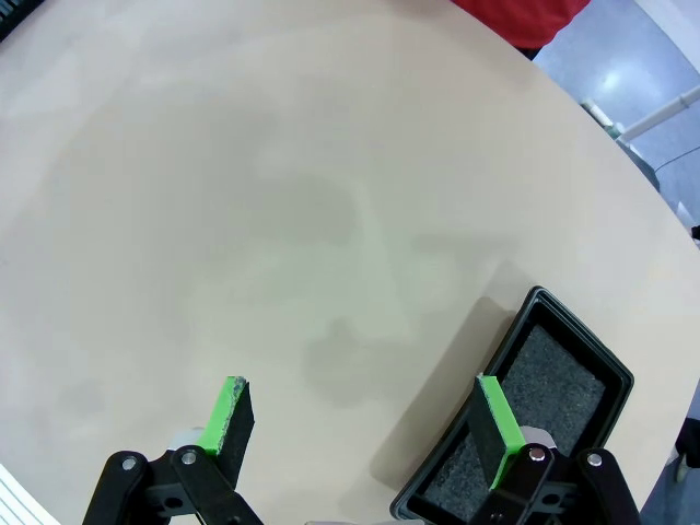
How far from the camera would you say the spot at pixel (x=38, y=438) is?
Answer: 8.4 inches
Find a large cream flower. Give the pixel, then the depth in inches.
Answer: I can't see the large cream flower here.
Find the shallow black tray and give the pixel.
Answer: (x=569, y=329)
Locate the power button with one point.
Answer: I can't tell, because I don't see any power button.
